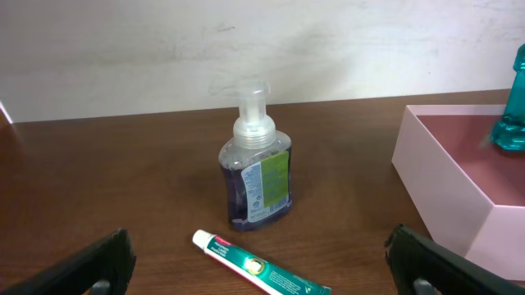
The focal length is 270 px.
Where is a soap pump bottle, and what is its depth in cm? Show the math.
Location: (256, 152)
Opposite edges: (219, 156), (290, 155)
Apparent size = sqrt((290 - 219)^2 + (156 - 155)^2) = 71 px
Real size ≈ 7.3 cm
Depth = focal length * real size / apparent size = 270 * 7.3 / 71 = 27.8 cm
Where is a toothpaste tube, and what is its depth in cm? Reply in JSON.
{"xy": [261, 270], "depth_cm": 24.6}
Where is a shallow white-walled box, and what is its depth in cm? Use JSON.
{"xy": [462, 177], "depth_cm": 22.5}
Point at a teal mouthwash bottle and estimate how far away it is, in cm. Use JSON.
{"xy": [507, 136], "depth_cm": 30.3}
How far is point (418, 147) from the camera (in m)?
0.32
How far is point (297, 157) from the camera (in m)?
0.43
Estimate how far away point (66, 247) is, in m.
0.30
